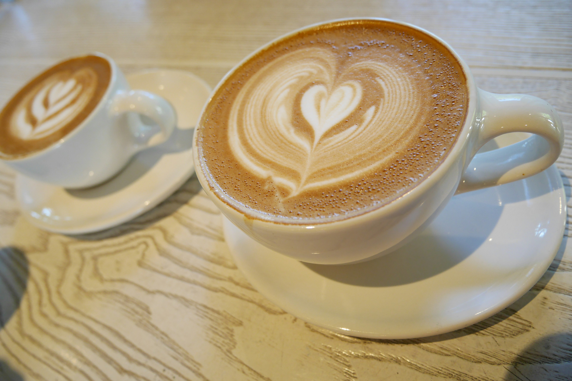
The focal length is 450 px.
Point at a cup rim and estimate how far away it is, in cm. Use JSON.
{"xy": [376, 211], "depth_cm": 15.9}
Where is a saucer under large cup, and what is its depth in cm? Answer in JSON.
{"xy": [425, 267], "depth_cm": 20.1}
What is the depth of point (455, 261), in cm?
19.9
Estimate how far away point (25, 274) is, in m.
0.273
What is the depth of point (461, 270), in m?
0.195
